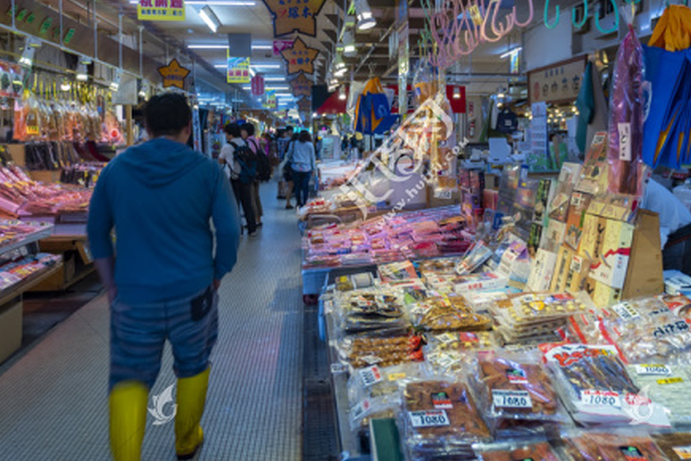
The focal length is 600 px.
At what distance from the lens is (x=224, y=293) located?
680 cm

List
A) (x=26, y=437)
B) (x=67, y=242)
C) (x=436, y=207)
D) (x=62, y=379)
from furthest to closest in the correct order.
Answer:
(x=67, y=242) → (x=436, y=207) → (x=62, y=379) → (x=26, y=437)

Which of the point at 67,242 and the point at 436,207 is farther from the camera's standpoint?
the point at 67,242

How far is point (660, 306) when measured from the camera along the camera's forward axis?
220 cm

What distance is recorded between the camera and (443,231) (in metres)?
4.65

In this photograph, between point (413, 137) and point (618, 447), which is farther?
point (413, 137)

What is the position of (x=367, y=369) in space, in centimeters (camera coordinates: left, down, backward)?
(-9, 48, -222)

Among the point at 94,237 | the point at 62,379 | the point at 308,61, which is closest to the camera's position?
the point at 94,237

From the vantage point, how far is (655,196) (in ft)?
8.64

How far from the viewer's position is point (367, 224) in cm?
549

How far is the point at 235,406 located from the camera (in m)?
4.12

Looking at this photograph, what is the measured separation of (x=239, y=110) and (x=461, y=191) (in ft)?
84.6

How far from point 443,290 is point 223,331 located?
9.82ft

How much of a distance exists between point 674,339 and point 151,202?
2.31 metres

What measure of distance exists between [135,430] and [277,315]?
10.0ft

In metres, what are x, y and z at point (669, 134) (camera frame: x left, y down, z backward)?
(-1.39, -0.42, -2.41)

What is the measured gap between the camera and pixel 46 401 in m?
4.32

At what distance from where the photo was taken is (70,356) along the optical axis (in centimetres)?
511

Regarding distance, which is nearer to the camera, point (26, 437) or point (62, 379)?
point (26, 437)

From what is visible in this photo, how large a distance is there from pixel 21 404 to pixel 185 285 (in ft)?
6.57

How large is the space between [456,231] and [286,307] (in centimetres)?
232

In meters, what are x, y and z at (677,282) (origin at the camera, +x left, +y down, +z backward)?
(-1.42, 0.21, -2.45)

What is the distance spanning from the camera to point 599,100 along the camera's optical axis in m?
3.09
